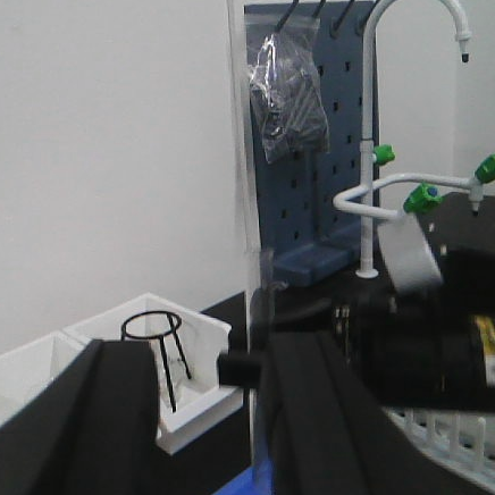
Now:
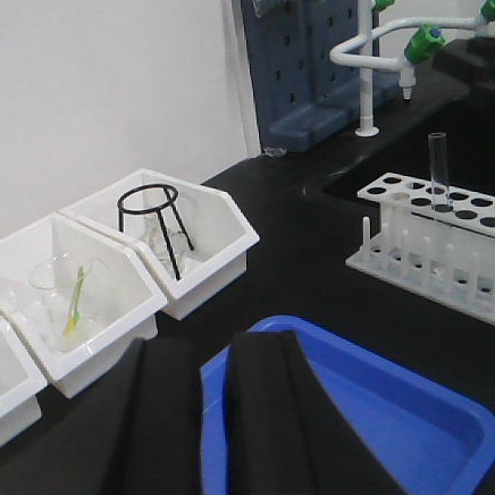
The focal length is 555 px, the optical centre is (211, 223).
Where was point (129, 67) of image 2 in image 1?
[146, 197]
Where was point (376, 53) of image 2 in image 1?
[376, 203]
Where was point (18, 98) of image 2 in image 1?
[40, 219]
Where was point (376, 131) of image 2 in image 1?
[375, 273]
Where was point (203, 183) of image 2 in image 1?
[206, 310]
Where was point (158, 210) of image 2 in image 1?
[160, 337]
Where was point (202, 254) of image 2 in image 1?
[200, 385]
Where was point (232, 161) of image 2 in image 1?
[236, 290]
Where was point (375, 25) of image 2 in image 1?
[376, 177]
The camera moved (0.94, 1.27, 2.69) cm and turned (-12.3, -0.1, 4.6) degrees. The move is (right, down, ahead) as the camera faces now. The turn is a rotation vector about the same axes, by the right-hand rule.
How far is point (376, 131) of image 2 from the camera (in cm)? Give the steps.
Match in image 1: (375, 273)
Lens distortion: small
Corrected for the turn = (375, 273) rotated by (12.3, 0.1, -4.6) degrees = (376, 140)
Disparity in y = 140 - 131 = 9 px, too small to triangulate
Depth ≈ 109.9 cm
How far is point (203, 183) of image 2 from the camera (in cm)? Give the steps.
Match in image 1: (206, 310)
Lens distortion: small
Corrected for the turn = (206, 310) rotated by (12.3, 0.1, -4.6) degrees = (209, 190)
Disparity in y = 190 - 183 = 7 px, too small to triangulate
Depth ≈ 103.9 cm
